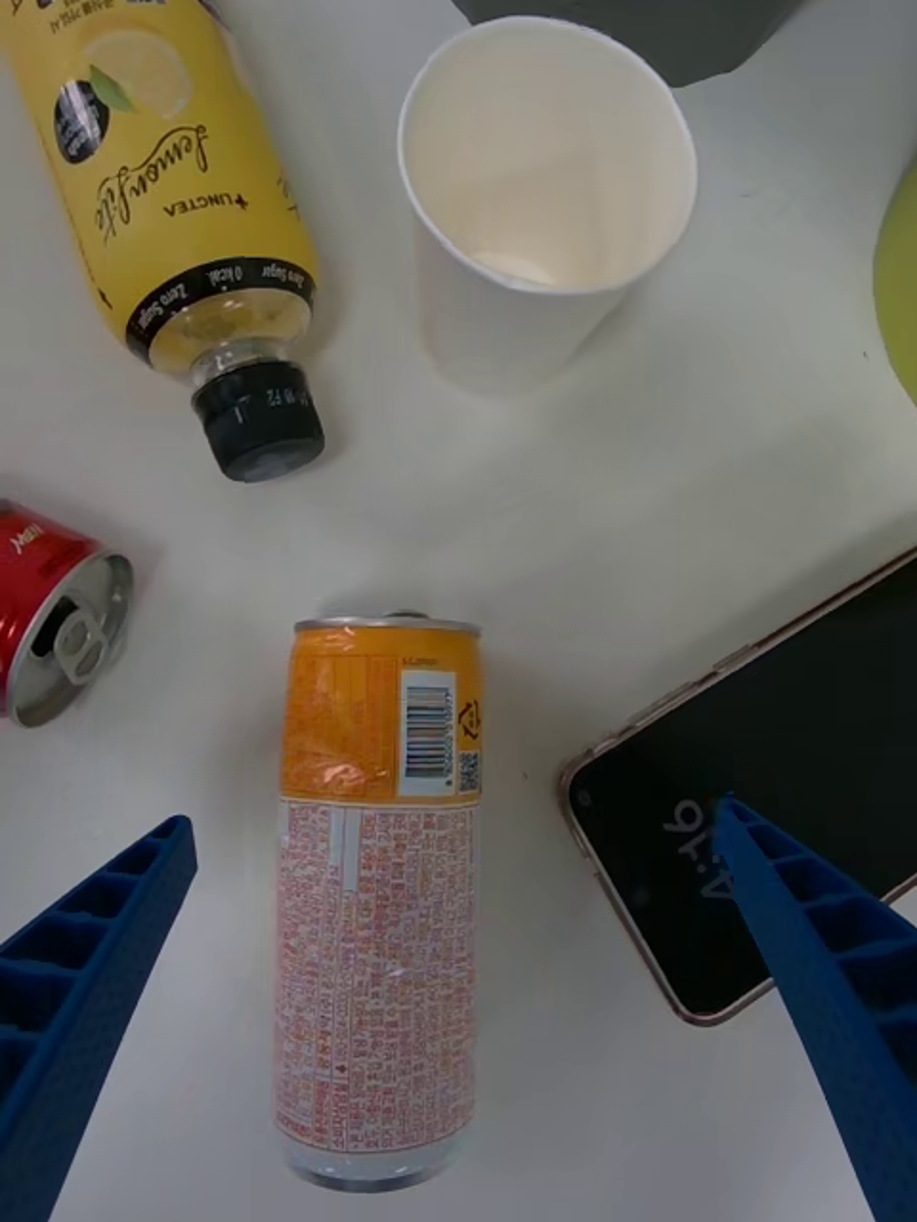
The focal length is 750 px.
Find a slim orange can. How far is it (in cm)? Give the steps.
Pixel: (377, 896)
Endpoints: (278, 899), (475, 904)
Size in pixels = √((475 − 278)² + (904 − 899)²) = 197 px
Actual size ≈ 4.9 cm
Depth = focal length × actual size ÷ size in pixels = 750 × 4.9 ÷ 197 = 18.7 cm
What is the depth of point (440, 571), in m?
0.241
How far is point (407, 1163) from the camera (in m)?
0.169
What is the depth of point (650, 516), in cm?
25.2
